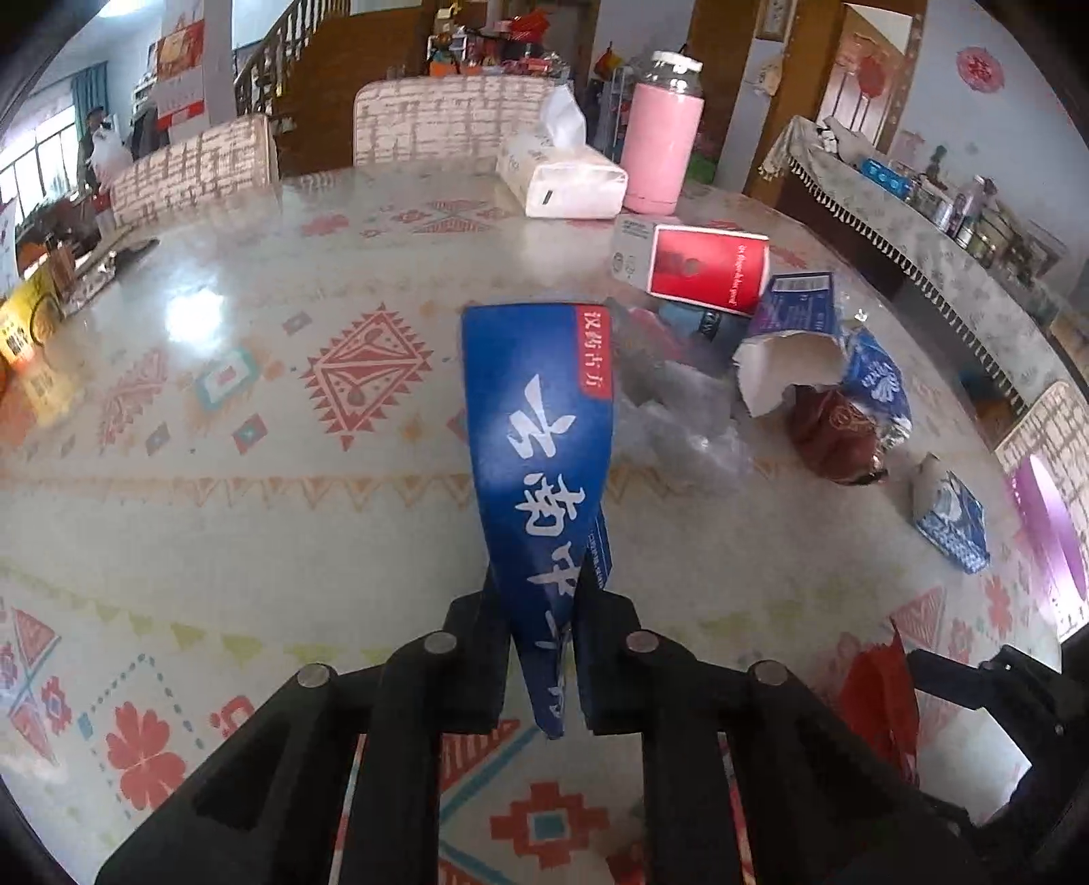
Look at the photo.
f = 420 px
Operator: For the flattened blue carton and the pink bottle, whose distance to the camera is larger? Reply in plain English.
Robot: Between the flattened blue carton and the pink bottle, the object deeper in the scene is the pink bottle.
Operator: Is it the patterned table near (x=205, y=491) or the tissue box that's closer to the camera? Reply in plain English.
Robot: Between the patterned table and the tissue box, the one that comes first in depth is the patterned table.
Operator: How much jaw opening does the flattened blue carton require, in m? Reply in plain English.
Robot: The true width of the flattened blue carton is 0.027 meters.
